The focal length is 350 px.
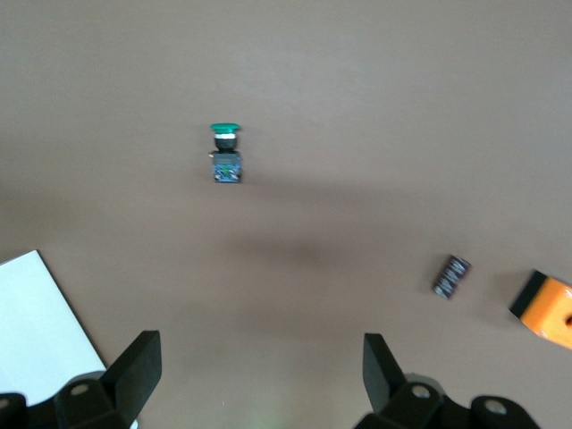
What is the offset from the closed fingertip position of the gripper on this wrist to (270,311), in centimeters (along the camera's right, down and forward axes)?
(-1.8, 9.3, 38.8)

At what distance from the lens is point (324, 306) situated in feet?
1.79

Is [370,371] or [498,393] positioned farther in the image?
[498,393]

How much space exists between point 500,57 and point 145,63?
1.544ft

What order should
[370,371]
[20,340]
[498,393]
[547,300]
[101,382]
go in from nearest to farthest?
[101,382], [370,371], [20,340], [547,300], [498,393]

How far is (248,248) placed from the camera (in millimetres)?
524

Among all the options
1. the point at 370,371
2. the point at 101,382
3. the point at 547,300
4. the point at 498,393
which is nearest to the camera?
the point at 101,382

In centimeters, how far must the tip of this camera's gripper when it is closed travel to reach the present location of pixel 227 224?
36.4

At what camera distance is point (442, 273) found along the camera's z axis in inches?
20.56

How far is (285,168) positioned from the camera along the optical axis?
0.49 m

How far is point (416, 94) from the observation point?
1.520 ft

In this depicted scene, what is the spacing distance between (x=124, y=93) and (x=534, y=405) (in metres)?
0.82

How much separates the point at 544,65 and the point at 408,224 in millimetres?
271

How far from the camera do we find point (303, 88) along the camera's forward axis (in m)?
0.47

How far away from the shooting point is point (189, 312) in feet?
1.82

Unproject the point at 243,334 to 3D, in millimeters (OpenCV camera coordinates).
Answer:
(-73, 194, 563)

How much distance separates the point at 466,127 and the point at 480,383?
42.7 centimetres

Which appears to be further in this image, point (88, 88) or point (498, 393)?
point (498, 393)

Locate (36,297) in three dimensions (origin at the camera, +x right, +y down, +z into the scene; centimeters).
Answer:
(-36.5, 11.8, 49.6)

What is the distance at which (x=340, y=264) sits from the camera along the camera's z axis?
528 millimetres

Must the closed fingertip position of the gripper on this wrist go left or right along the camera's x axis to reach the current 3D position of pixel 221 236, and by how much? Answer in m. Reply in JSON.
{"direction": "left", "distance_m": 0.090}

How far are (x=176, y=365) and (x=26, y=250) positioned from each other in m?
0.30

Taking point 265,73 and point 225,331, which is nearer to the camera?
point 265,73

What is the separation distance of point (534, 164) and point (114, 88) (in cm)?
59.3

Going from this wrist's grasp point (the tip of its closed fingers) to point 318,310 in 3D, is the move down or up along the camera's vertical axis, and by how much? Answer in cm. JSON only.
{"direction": "down", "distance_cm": 9.1}

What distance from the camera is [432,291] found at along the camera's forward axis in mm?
537

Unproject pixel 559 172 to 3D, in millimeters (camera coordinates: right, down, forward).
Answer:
(384, -61, 486)
